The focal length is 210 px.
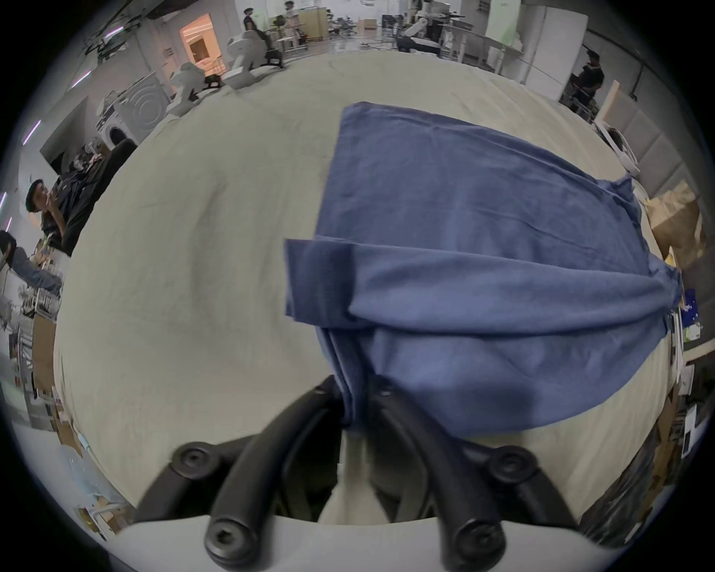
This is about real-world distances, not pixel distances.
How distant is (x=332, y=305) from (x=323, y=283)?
0.013m

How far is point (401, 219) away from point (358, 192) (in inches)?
1.50

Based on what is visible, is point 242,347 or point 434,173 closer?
point 242,347

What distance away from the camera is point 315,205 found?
5.71 inches

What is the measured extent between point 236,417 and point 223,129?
36.1cm

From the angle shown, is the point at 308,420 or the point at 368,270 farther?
the point at 368,270

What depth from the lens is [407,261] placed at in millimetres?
119

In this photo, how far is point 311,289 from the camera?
4.49 inches

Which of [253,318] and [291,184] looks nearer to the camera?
[253,318]

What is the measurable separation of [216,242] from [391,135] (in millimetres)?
182

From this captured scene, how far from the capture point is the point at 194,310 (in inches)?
4.80

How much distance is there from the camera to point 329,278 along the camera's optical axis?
11.6 cm

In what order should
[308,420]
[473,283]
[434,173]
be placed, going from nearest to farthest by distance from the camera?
1. [308,420]
2. [473,283]
3. [434,173]

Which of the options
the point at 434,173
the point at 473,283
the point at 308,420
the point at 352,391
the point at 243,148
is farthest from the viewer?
the point at 243,148

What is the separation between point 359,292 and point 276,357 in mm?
60

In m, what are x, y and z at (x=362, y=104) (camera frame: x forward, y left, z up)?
(0.187, -0.006, 0.213)

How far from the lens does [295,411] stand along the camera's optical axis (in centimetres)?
7.1

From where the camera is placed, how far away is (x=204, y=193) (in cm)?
16.3

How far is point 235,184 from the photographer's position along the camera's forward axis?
162 mm

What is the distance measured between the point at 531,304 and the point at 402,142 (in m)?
0.172

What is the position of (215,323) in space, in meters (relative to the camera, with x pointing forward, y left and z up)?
(0.118, 0.094, -0.024)

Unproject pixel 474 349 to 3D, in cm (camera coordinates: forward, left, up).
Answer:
(10.9, -6.8, -3.7)

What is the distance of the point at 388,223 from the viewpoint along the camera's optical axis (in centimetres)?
13.5
